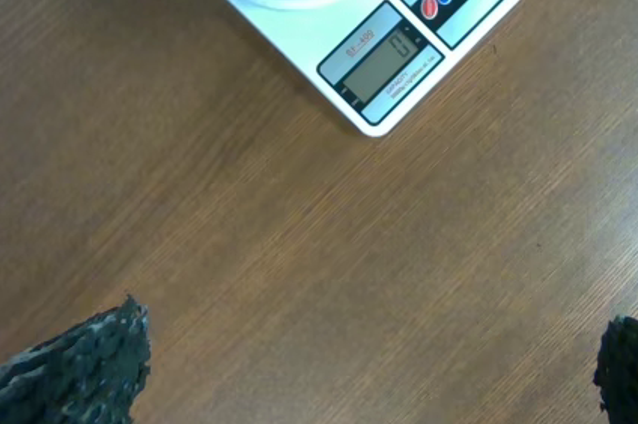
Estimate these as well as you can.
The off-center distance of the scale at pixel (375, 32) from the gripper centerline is 4mm left.
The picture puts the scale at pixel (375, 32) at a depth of 325mm.
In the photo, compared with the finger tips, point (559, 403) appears lower.
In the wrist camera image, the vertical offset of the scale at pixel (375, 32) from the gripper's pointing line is 9mm up.
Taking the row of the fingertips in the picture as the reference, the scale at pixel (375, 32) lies above it.
